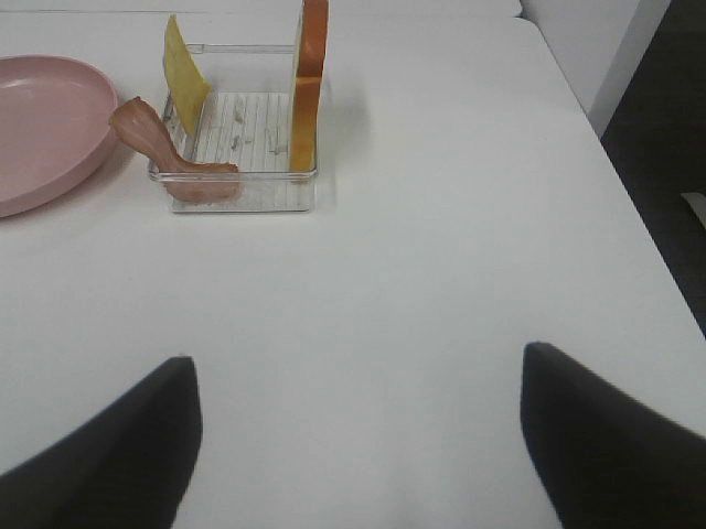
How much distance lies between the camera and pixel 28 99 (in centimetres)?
54.5

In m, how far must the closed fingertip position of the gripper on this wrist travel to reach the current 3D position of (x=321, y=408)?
0.249

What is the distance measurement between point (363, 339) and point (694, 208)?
4.769 ft

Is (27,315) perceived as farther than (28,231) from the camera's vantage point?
No

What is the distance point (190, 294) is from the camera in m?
0.412

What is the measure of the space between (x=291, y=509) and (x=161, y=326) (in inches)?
6.16

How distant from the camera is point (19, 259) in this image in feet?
1.404

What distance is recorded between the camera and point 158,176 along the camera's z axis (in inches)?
16.74

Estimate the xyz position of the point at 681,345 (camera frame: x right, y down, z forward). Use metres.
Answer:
(0.235, 0.072, 0.398)

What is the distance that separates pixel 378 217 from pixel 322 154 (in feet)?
0.309

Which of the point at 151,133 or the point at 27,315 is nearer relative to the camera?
the point at 27,315

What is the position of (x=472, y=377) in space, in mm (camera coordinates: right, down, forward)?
(81, 91, 375)

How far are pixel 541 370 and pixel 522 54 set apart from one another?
1.978ft

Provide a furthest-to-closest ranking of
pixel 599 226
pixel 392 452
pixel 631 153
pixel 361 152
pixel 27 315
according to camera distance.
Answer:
pixel 631 153 → pixel 361 152 → pixel 599 226 → pixel 27 315 → pixel 392 452

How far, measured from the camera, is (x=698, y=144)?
5.552ft

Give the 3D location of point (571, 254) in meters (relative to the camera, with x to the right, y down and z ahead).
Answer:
(0.178, 0.008, 0.450)

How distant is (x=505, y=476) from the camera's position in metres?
0.333

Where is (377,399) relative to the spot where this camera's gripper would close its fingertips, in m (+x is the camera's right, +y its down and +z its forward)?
(0.016, 0.071, 0.242)

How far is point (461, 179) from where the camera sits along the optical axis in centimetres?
50.3

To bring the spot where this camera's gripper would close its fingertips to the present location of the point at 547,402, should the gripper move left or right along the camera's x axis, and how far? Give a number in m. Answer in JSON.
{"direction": "right", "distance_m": 0.037}

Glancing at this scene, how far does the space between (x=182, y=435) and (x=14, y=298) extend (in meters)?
0.366

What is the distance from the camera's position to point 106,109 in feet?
1.717

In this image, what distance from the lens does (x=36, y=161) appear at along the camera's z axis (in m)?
0.492

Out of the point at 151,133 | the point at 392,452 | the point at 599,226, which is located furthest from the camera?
the point at 599,226

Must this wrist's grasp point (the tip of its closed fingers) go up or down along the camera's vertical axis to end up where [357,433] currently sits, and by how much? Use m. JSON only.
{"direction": "down", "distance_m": 0.088}

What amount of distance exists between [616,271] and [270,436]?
0.961 feet

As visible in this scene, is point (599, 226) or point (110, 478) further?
point (599, 226)
